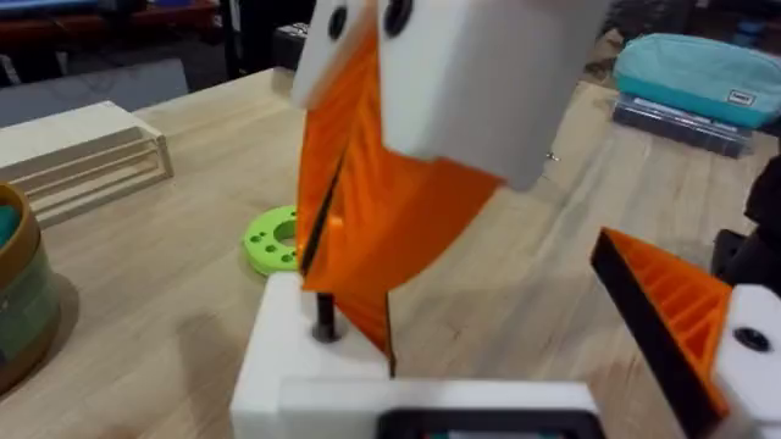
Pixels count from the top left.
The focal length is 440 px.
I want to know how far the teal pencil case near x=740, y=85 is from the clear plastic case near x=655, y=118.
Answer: 12 cm
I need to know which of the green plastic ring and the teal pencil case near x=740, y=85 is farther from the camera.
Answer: The teal pencil case
